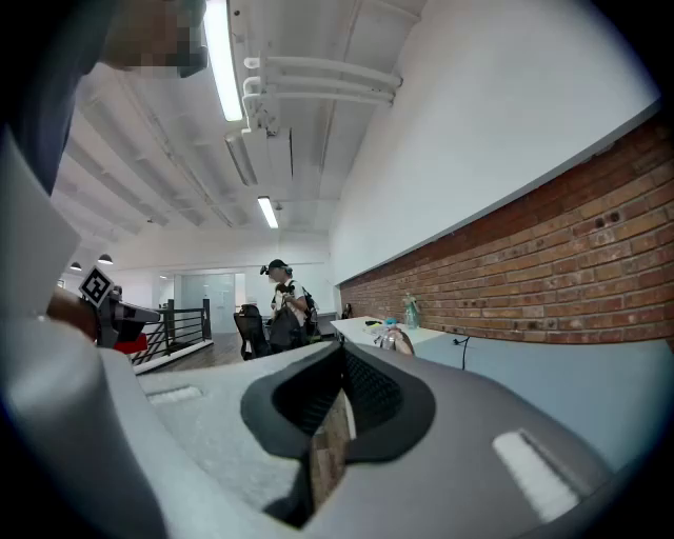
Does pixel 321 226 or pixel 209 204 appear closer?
pixel 209 204

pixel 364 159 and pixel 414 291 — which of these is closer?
pixel 414 291

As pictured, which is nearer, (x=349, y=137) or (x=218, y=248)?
(x=349, y=137)

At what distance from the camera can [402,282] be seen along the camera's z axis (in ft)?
4.700

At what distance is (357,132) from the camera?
1.619m

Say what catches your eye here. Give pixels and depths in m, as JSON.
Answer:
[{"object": "green bottle", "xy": [410, 311], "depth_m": 1.219}, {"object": "kettle", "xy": [394, 339], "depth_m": 0.528}]

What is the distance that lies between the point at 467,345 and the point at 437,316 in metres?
0.379

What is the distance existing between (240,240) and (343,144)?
3.395 meters

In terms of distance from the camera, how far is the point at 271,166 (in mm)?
1671

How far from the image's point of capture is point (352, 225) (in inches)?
91.09

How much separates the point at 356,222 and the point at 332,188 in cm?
99.0

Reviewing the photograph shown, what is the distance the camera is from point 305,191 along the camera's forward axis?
2670mm

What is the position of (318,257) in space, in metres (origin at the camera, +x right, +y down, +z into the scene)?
(-0.584, -0.264, 4.049)

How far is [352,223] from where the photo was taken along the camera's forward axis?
2307 mm

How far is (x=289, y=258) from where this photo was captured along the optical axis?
389.4 centimetres

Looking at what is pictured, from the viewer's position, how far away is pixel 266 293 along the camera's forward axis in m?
3.634

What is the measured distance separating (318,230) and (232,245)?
231.3 cm

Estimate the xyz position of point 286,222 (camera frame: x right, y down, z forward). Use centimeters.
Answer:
(-130.9, -108.5, 366.4)
